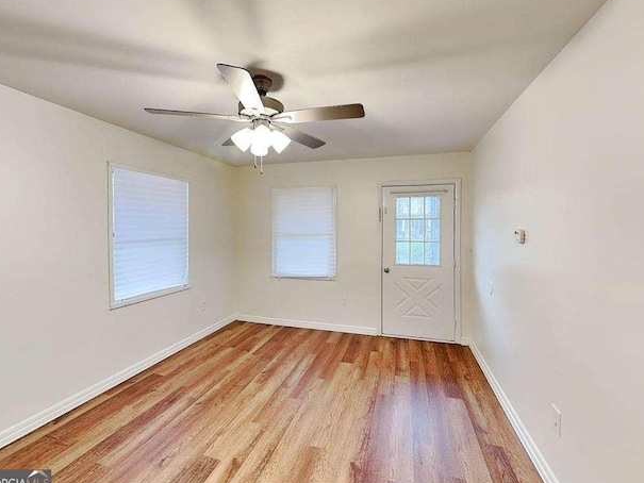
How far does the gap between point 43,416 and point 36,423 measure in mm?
52

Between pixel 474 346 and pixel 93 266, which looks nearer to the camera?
pixel 93 266

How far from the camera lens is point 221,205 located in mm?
4262

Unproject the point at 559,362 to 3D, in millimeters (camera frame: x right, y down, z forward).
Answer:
(1227, 625, 1608)

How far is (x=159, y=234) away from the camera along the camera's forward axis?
319 centimetres

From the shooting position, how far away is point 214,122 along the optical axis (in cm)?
258

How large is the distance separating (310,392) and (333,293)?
1.67 meters

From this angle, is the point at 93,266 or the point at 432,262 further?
the point at 432,262

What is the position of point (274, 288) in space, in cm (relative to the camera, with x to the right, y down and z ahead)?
(-70, 68, 441)

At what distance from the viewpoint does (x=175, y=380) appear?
2.80 metres

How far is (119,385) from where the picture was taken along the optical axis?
2.68 m

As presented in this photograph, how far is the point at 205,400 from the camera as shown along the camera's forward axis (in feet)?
8.12

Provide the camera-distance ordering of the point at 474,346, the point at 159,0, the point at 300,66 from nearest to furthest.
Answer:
the point at 159,0
the point at 300,66
the point at 474,346

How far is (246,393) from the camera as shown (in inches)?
102

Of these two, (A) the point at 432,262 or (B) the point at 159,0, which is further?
(A) the point at 432,262

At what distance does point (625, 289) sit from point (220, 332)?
396 centimetres

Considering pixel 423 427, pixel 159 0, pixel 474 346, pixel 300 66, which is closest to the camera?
pixel 159 0

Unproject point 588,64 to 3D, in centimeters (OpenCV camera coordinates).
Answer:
(116, -78, 135)

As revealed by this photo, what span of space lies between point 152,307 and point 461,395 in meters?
3.02

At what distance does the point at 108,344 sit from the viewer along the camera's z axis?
2634 mm

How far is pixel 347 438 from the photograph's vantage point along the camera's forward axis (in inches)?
80.3

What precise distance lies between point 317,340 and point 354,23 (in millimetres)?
3303

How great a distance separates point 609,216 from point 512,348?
1385 millimetres
